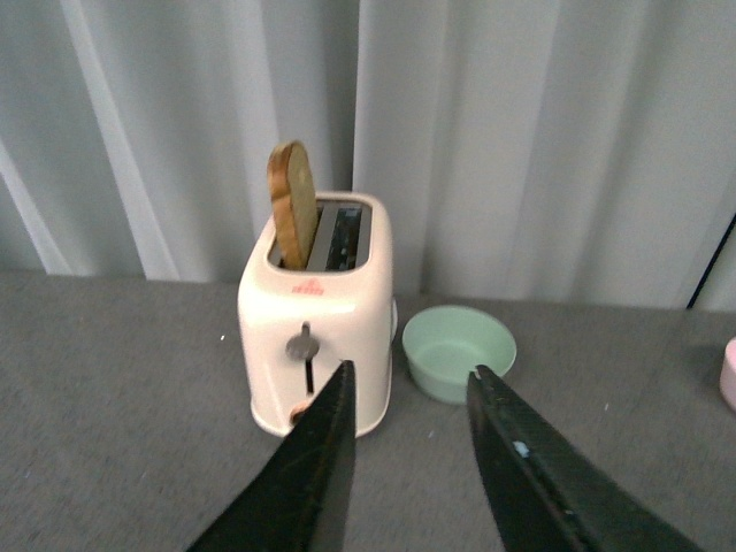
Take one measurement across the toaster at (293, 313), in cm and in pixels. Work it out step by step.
Actual size ≈ 12.9 cm
Endpoints: (238, 313), (396, 313)
Apparent size = 396 - 238 = 158 px
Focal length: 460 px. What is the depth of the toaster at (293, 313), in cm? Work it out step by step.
Distance = focal length · actual size / apparent size = 460 · 12.9 / 158 = 37.6 cm
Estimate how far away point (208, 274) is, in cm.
65.2
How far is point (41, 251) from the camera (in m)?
0.635
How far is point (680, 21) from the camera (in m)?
0.444
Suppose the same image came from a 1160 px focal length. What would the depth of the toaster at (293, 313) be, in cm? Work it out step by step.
Distance = focal length · actual size / apparent size = 1160 · 12.9 / 158 = 94.7 cm
